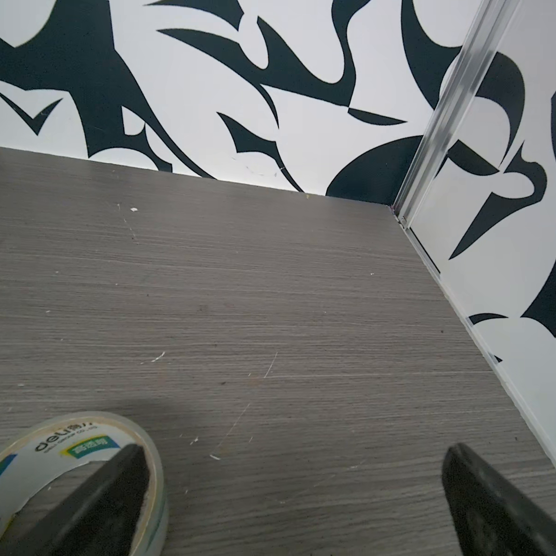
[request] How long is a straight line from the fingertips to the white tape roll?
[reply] 14.8 cm
